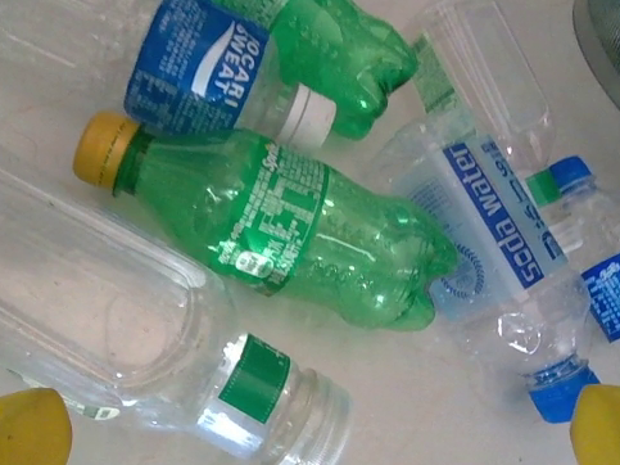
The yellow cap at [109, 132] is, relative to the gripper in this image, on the left.
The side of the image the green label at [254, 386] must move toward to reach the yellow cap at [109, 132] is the left.
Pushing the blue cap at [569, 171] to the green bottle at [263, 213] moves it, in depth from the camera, closer
